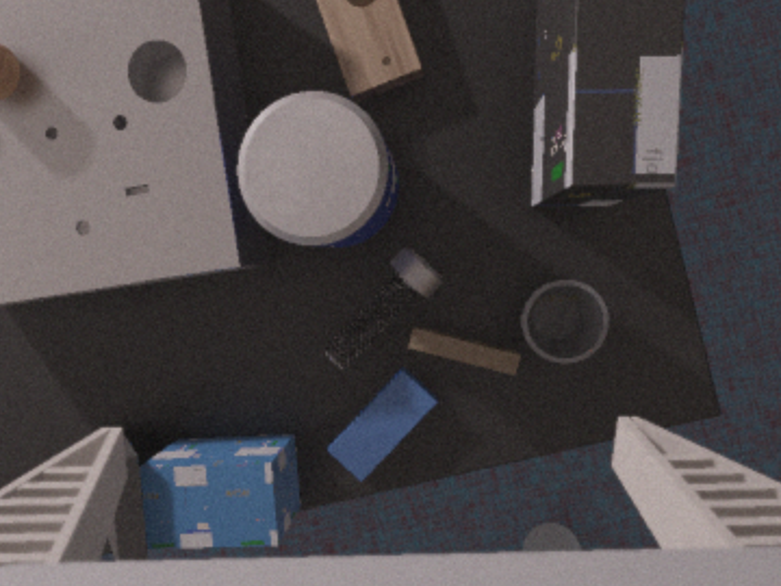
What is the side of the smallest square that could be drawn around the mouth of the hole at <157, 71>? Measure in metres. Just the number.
0.03
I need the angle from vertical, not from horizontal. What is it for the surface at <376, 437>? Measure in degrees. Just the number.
90
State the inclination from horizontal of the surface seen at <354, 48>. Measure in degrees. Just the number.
0
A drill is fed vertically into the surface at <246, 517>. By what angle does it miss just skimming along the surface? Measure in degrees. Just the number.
90
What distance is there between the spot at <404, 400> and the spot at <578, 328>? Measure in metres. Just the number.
0.11
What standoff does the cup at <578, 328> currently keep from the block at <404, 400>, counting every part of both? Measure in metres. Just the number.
0.06
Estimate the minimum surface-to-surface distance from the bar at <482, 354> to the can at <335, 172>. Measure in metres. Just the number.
0.06
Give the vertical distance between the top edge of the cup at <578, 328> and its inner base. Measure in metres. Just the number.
0.04
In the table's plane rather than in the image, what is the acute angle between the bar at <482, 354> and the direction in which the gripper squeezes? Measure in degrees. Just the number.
15
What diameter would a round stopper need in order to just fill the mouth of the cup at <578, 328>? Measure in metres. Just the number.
0.04
